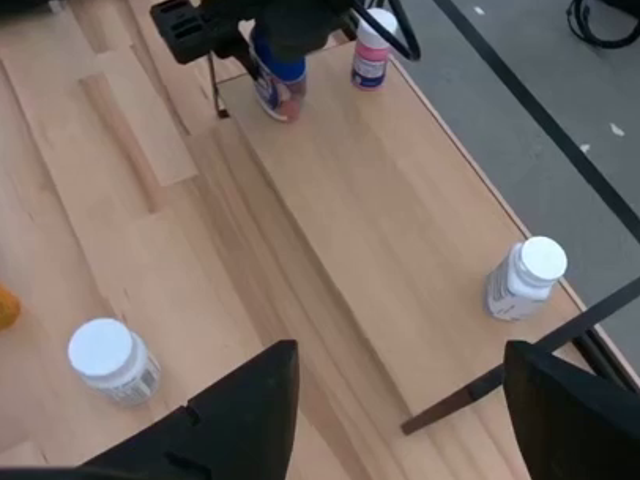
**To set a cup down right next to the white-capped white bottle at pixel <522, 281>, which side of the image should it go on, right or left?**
right

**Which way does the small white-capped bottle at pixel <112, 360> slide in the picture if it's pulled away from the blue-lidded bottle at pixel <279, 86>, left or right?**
left

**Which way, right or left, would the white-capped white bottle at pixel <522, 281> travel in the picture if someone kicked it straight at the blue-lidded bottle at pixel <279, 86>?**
left

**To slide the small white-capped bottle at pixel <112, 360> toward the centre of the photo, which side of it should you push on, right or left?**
left

